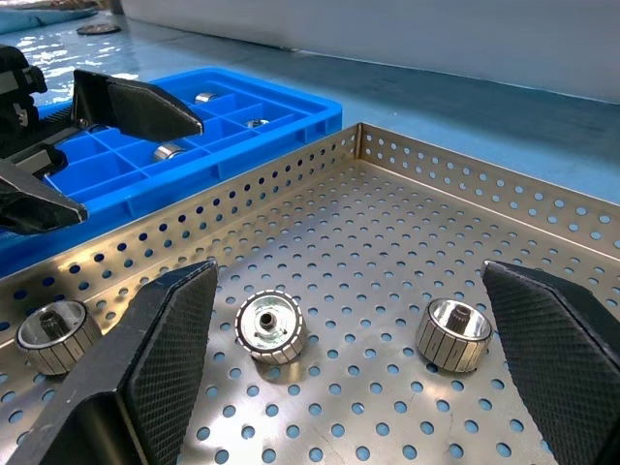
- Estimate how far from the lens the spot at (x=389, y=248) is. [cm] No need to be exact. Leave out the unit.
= 29
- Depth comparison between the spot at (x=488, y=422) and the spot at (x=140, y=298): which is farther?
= spot at (x=488, y=422)
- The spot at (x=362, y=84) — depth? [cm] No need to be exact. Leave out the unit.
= 62
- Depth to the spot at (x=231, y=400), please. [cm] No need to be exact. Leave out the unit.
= 20
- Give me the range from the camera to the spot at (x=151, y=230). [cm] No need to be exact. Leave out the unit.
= 27
